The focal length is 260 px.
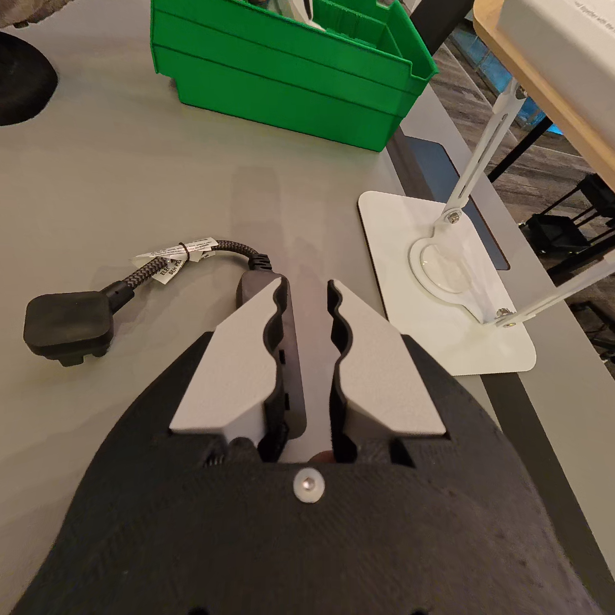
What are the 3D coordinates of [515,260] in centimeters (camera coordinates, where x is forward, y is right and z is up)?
(34.1, 27.6, 6.2)

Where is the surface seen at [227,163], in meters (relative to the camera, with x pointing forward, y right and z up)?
(0.280, -0.087, 0.156)

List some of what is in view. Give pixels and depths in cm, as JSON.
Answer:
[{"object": "black power strip", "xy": [292, 349], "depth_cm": 17.9}, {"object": "black flat plug", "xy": [68, 321], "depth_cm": 13.5}, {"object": "green bin", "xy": [282, 76], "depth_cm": 28.0}]

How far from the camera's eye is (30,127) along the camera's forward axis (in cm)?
23.4

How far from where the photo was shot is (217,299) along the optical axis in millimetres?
208

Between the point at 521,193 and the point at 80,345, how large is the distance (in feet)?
9.161

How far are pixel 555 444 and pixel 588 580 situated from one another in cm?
8.9

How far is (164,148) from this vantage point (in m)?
0.267

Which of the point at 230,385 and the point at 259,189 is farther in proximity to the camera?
the point at 259,189

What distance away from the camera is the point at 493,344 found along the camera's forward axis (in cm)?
25.9

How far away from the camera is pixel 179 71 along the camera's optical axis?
0.274 metres

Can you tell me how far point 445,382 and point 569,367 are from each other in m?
0.317

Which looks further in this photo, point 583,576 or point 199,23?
point 199,23

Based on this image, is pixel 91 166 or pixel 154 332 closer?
pixel 154 332

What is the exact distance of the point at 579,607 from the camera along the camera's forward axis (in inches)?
1.56

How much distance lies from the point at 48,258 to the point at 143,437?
20.7 cm

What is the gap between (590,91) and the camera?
131 millimetres

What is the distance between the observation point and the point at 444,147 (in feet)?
1.421
